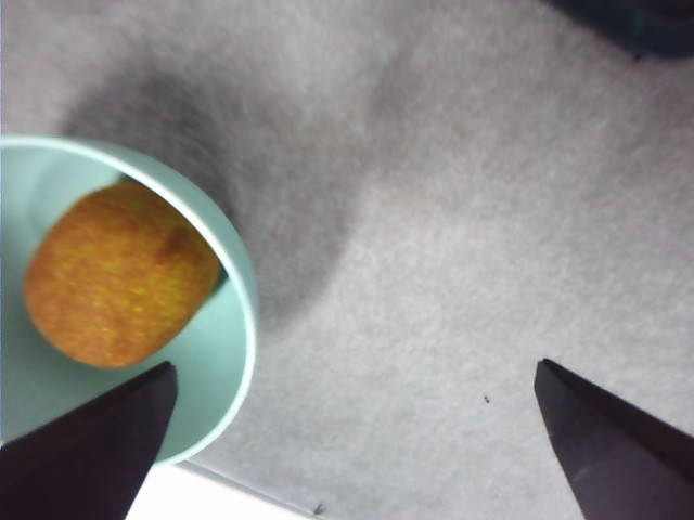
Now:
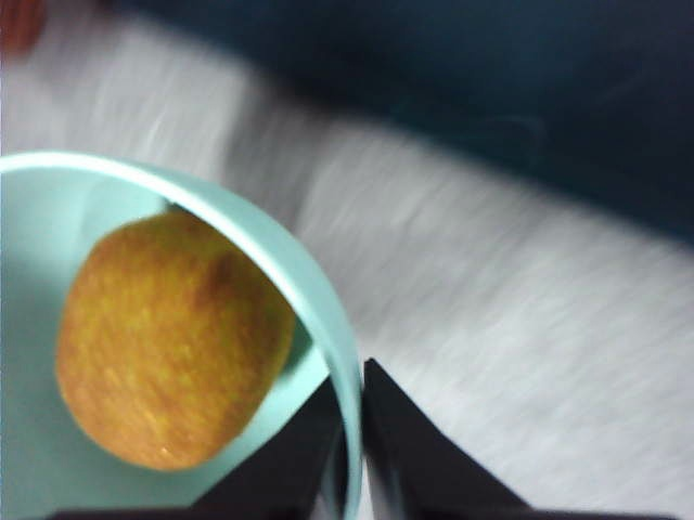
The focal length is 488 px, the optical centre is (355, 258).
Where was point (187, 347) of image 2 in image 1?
moved
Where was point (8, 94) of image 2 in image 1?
out of view
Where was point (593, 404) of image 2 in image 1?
[501, 198]
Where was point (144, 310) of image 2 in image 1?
moved
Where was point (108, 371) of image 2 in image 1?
moved
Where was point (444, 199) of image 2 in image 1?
out of view
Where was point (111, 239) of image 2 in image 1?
moved
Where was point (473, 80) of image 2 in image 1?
out of view
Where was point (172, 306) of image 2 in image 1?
moved
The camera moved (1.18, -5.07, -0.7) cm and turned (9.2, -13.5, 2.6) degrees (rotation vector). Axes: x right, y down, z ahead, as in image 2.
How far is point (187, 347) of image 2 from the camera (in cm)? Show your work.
Match in image 1: it moved, so can't triangulate
Estimated depth ≈ 11.2 cm
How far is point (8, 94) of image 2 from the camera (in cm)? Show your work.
Match in image 1: out of view, so can't triangulate
Estimated depth ≈ 20.9 cm
